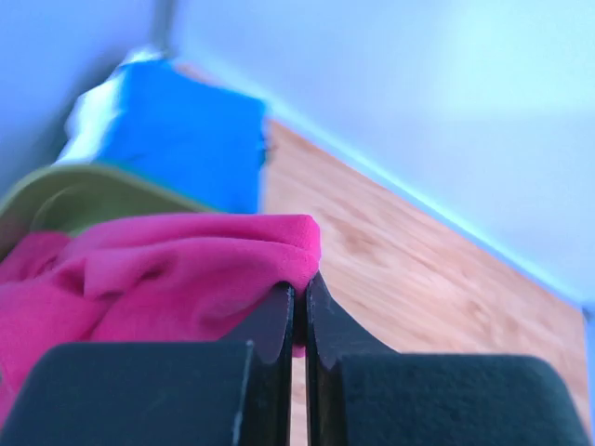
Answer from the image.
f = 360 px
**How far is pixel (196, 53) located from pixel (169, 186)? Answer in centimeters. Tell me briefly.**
It's about 34.7 cm.

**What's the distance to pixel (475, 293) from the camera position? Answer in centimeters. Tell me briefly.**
Estimated at 77.0 cm.

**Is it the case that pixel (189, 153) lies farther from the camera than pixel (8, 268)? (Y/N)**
Y

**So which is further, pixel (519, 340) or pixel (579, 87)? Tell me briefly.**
Pixel (519, 340) is farther.

